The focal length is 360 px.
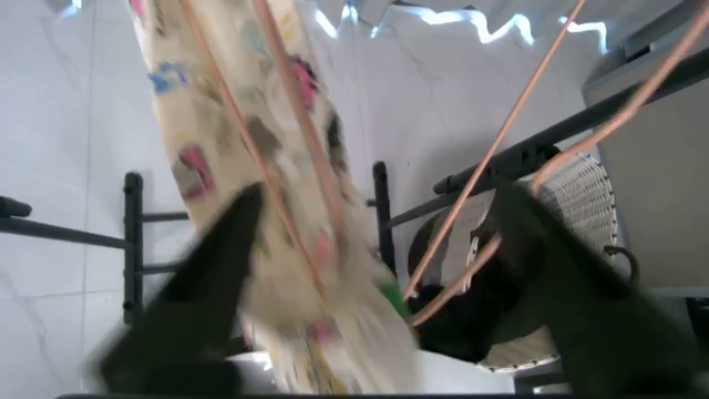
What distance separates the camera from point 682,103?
1114 mm

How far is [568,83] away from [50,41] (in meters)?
1.757

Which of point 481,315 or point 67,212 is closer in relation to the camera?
point 481,315

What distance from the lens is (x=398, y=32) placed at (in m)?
1.244

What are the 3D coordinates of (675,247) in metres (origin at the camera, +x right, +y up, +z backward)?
(1.073, -0.157, -1.161)

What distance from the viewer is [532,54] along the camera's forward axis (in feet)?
4.430

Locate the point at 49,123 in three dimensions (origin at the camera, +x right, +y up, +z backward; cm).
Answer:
(-84.6, 21.5, -98.9)

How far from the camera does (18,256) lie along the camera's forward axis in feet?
3.044

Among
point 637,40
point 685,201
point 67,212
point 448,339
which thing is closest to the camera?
point 448,339

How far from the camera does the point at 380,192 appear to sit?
1132 mm

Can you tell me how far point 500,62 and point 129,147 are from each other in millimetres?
1279

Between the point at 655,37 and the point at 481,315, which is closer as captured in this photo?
the point at 481,315

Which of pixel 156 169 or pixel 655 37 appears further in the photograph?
pixel 655 37

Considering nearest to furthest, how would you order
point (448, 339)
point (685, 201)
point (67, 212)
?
point (448, 339), point (67, 212), point (685, 201)

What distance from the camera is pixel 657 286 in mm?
1217

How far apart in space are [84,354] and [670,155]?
1.845 m

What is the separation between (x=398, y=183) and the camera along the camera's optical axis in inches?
46.17

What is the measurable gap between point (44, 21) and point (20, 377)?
3.201 ft

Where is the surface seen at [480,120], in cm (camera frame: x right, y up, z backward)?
(45.8, 28.3, -126.6)

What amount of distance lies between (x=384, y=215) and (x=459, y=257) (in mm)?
406

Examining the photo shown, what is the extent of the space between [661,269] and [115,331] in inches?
67.58

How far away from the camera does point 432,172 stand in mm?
1203

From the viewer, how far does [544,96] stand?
1350 mm
